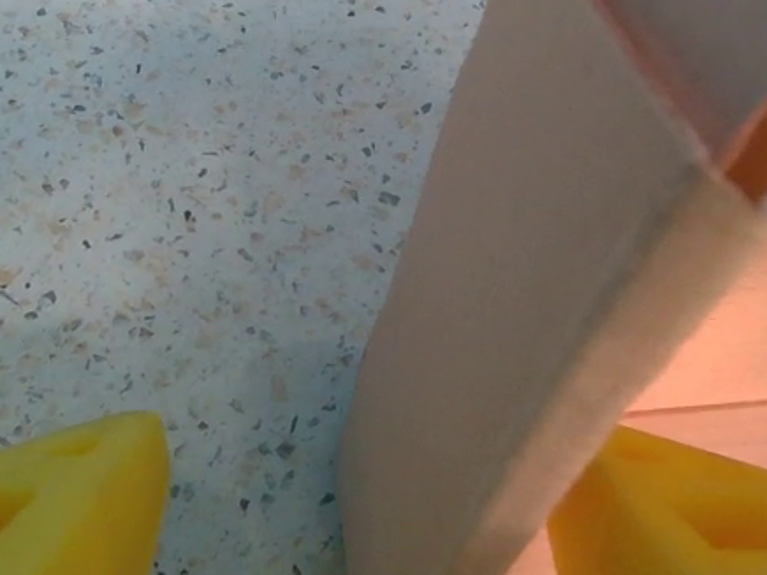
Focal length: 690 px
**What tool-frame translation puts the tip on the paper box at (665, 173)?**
Right 2.1 cm, up 5.3 cm, back 2.5 cm

